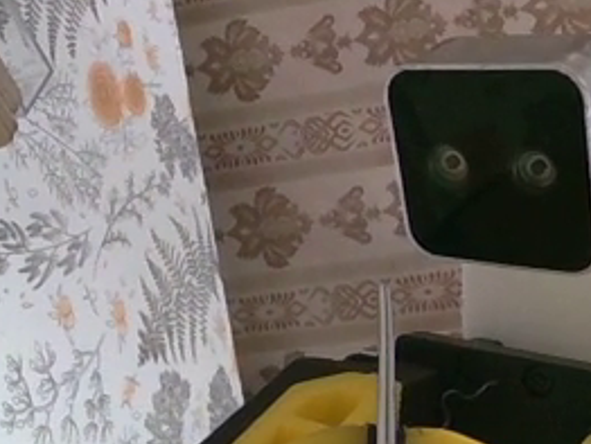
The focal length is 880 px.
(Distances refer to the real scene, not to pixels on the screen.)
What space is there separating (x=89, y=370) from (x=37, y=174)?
109 millimetres

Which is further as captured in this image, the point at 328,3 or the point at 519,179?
the point at 328,3

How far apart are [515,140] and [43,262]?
343mm

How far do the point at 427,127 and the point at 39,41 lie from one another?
356 millimetres

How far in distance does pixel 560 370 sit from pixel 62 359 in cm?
33.9

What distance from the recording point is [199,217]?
25.77 inches

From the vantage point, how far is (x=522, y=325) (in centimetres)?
18.6

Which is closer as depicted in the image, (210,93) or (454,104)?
(454,104)

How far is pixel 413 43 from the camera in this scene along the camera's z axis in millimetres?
690

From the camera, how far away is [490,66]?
6.11 inches

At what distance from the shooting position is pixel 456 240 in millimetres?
175

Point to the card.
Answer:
(382, 366)

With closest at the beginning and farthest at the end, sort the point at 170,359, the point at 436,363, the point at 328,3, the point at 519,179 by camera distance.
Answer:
the point at 519,179 → the point at 436,363 → the point at 170,359 → the point at 328,3

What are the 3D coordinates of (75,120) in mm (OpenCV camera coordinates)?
(-123, -58, 502)

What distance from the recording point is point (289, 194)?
73.5cm

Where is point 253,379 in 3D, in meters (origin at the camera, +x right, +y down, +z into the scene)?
(-0.034, 0.134, 0.770)

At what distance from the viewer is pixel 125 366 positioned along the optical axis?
1.716ft

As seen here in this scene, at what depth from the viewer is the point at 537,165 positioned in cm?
15.7
